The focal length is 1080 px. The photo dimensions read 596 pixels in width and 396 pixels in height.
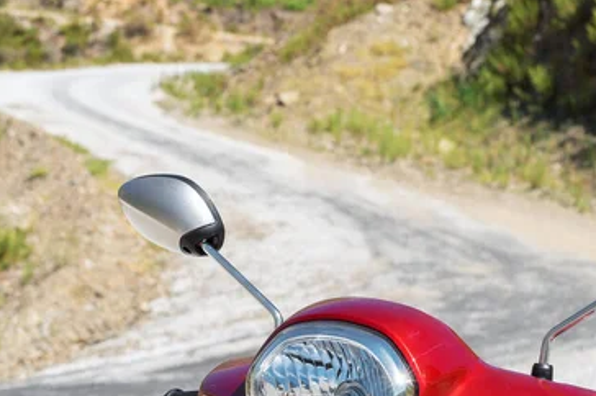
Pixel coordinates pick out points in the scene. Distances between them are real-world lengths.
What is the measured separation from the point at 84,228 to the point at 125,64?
24377 mm

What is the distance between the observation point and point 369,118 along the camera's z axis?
17.7 m

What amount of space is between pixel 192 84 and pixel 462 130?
1081cm

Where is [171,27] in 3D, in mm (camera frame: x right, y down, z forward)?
(-5003, -6747, 43071)

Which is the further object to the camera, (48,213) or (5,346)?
(48,213)

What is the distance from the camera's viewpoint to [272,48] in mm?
23349

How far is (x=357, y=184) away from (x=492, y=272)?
483cm

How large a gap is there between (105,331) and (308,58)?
12.5 m

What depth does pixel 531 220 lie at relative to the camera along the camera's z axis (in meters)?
11.6

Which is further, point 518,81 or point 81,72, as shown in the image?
point 81,72

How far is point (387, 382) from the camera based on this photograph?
148 cm

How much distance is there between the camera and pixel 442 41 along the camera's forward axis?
784 inches

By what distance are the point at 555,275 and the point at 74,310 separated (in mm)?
4210

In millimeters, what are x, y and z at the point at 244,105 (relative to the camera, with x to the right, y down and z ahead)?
(-1005, -1749, 20576)

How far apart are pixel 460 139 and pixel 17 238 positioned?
7.05 metres

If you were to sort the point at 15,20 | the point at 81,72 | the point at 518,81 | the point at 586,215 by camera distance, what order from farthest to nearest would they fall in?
the point at 15,20, the point at 81,72, the point at 518,81, the point at 586,215

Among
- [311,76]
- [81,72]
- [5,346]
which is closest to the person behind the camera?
[5,346]

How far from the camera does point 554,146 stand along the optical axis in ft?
48.2

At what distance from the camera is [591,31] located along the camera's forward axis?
49.3 ft

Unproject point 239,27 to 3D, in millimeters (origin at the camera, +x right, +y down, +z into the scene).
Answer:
(-2470, -7281, 46412)

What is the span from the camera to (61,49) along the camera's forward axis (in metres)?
40.2

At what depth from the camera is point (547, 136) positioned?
15074mm

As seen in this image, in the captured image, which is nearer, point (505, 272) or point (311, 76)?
point (505, 272)
